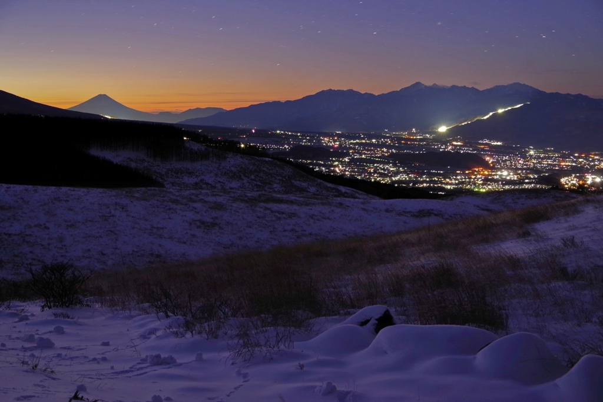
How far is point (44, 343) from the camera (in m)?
5.254
